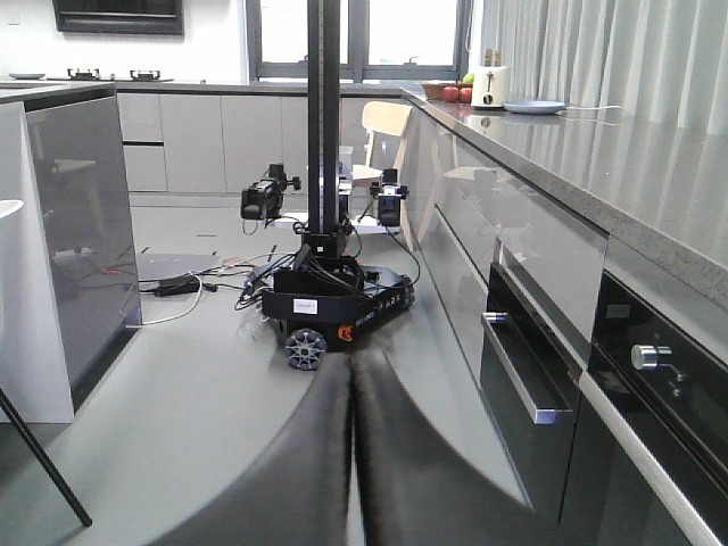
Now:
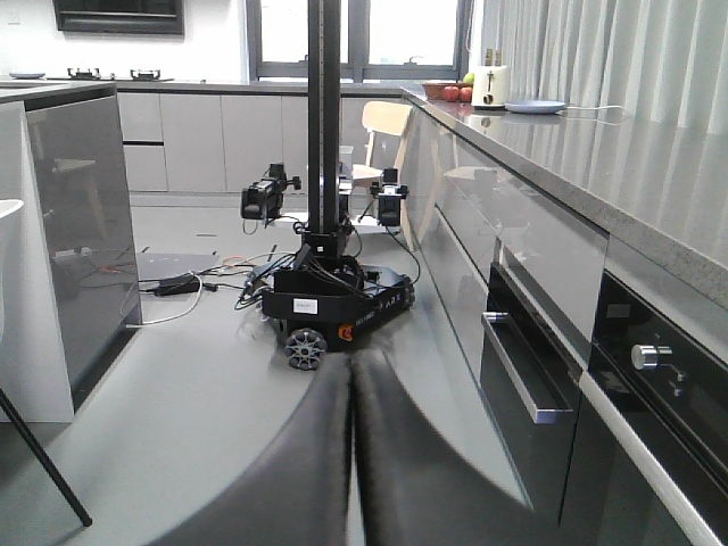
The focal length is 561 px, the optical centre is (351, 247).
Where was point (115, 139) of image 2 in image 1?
[115, 139]
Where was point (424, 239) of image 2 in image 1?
[424, 239]
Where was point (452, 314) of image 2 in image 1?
[451, 314]
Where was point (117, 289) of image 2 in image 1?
[117, 289]
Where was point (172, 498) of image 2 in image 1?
[172, 499]
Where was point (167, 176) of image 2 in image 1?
[167, 177]
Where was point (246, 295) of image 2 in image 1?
[246, 295]
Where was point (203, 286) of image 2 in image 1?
[202, 286]
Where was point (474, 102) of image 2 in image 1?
[474, 103]
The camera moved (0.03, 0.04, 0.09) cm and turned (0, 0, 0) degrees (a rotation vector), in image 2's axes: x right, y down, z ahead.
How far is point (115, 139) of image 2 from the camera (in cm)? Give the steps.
Match in image 1: (115, 139)
Lens distortion: small
With the camera's turn undone = (115, 139) rotated by (0, 0, 0) degrees = (115, 139)
Parallax in x = 115 - 115 = 0 px, too small to triangulate
Depth ≈ 192.7 cm
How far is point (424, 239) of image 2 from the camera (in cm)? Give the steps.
Match in image 1: (424, 239)
Lens distortion: small
With the camera's turn undone = (424, 239) rotated by (0, 0, 0) degrees = (424, 239)
Parallax in x = 424 - 424 = 0 px, too small to triangulate
Depth ≈ 276.0 cm
